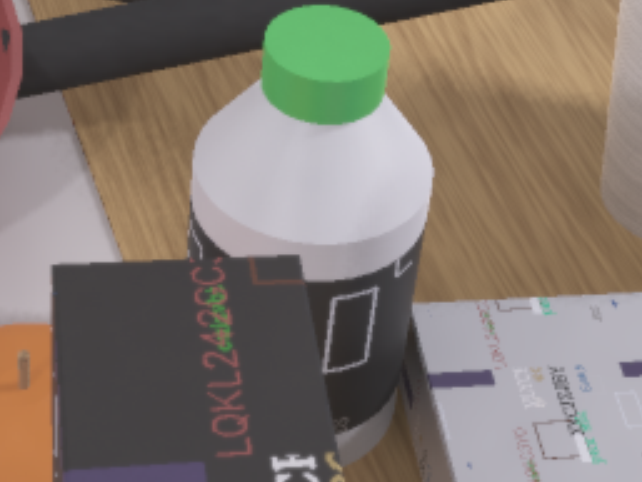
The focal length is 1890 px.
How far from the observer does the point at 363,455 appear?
0.516 meters

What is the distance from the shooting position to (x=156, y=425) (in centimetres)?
28.7

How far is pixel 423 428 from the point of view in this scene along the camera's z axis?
50.6cm

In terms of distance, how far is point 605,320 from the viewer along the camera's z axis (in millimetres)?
521

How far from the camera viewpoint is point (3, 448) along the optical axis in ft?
1.362

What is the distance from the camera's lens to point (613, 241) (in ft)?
1.930

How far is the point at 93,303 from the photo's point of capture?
0.304 m

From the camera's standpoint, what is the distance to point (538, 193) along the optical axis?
0.602 metres

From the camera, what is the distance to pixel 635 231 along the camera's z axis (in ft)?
1.936
